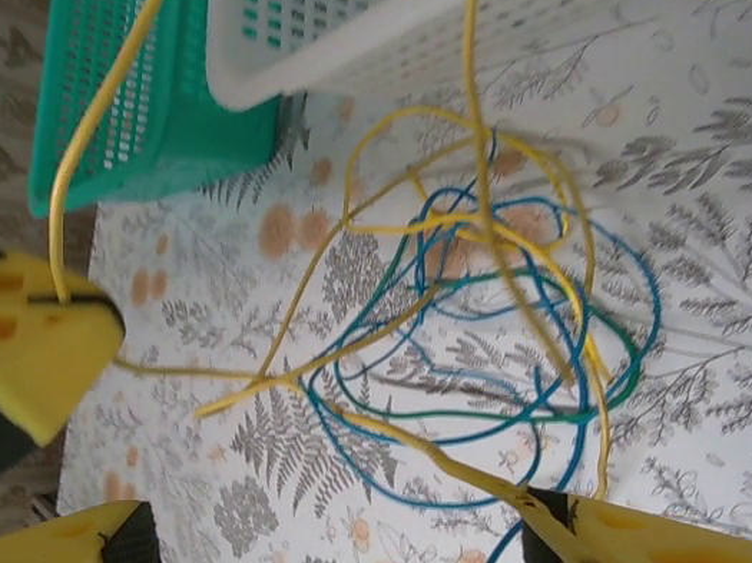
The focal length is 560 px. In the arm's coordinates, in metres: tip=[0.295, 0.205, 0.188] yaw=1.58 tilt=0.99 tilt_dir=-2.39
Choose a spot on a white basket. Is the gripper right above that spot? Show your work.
White basket: at (347, 30)
Where the gripper would land: (668, 471)
Error right in the image ≈ -0.055 m
Error up in the image ≈ 0.164 m
Image right, in the arm's axes = (cos(yaw), sin(yaw)) = (cos(1.58), sin(1.58)) = (-0.009, 1.000)
Image up, in the arm's axes = (-sin(yaw), cos(yaw)) = (-1.000, -0.009)
Move = error right * image right + error up * image up = -0.055 * (-0.009, 1.000) + 0.164 * (-1.000, -0.009) = (-0.164, -0.056) m
Goal = tip + move = (0.295, 0.205) + (-0.164, -0.056) = (0.131, 0.149) m
Distance to move = sqrt((-0.164)^2 + (-0.056)^2) = 0.173 m
Lined up (within 0.02 m)? 0.173 >= 0.02, so no
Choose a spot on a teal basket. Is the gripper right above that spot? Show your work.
Teal basket: at (165, 139)
Where the gripper would land: (668, 471)
Error right in the image ≈ -0.207 m
Error up in the image ≈ 0.185 m
Image right, in the arm's axes = (cos(yaw), sin(yaw)) = (cos(1.58), sin(1.58)) = (-0.009, 1.000)
Image up, in the arm's axes = (-sin(yaw), cos(yaw)) = (-1.000, -0.009)
Move = error right * image right + error up * image up = -0.207 * (-0.009, 1.000) + 0.185 * (-1.000, -0.009) = (-0.183, -0.209) m
Goal = tip + move = (0.295, 0.205) + (-0.183, -0.209) = (0.112, -0.004) m
Distance to move = sqrt((-0.183)^2 + (-0.209)^2) = 0.278 m
Lined up (within 0.02 m)? 0.278 >= 0.02, so no
